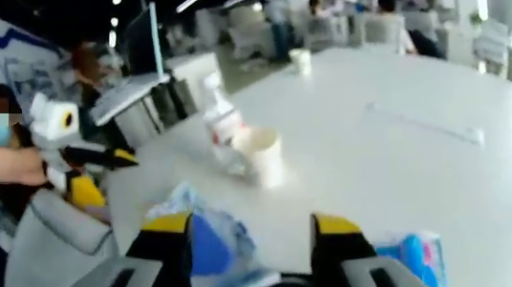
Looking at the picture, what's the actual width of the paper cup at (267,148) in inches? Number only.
2.2
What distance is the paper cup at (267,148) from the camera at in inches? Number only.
10.3
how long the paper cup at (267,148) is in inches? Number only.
3.5
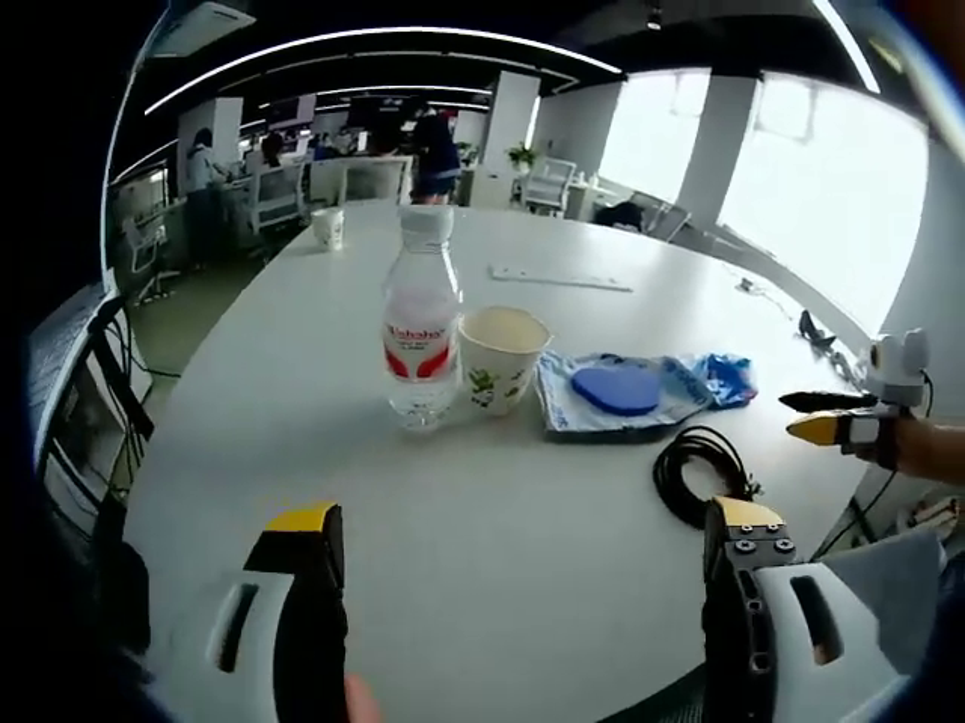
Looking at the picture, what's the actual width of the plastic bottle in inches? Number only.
1.8
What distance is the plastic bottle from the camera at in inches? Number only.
7.3
